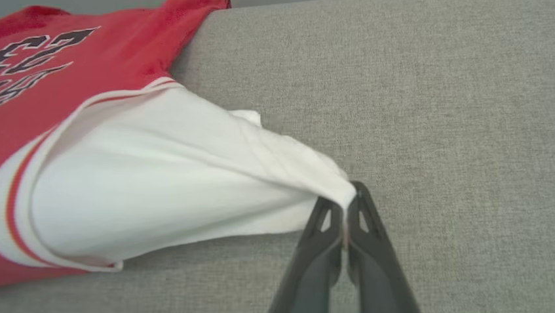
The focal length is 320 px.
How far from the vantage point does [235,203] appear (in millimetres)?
128

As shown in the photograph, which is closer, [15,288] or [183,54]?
[15,288]

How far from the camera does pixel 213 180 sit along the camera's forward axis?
12.8cm

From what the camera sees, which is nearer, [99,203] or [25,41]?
[99,203]

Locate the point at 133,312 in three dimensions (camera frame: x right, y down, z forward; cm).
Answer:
(-7.0, 7.7, 16.8)

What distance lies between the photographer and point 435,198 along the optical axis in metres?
0.158

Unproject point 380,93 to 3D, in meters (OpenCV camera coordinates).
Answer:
(0.065, -0.040, 0.196)

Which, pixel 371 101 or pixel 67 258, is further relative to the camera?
pixel 371 101

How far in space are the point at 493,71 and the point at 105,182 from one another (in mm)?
221

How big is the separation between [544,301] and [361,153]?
11.5cm

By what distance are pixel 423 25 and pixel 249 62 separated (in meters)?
0.128

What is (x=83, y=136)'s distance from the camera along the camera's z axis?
0.489 feet

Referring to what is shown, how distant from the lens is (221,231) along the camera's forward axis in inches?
5.64

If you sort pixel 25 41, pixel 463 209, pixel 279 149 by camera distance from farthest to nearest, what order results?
pixel 25 41 → pixel 463 209 → pixel 279 149

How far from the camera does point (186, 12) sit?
0.914 feet

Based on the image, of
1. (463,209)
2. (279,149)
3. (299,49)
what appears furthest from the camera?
(299,49)

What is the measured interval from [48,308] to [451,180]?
0.724 ft

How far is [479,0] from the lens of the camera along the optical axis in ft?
0.726

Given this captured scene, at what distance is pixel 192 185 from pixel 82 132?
0.059 m

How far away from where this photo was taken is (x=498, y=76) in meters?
0.184

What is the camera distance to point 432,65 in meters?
0.198

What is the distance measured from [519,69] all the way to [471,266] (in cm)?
13.4

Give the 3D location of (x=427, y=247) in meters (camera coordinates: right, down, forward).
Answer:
(0.074, 0.045, 0.149)
